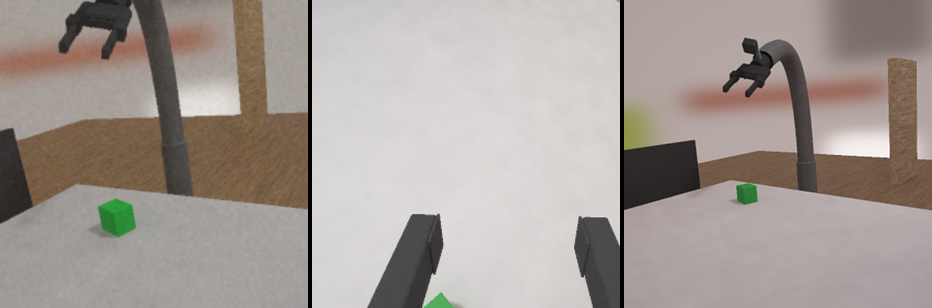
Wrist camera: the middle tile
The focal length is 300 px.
more distant: point (577, 158) or point (394, 222): Point (577, 158).
lens-to-point (512, 293) distance: 42 centimetres.
measured depth of point (447, 83): 63 centimetres.
point (601, 170) depth from viewpoint: 57 centimetres.
depth at point (351, 56): 62 centimetres.
dist point (351, 56) to point (394, 222): 35 centimetres.
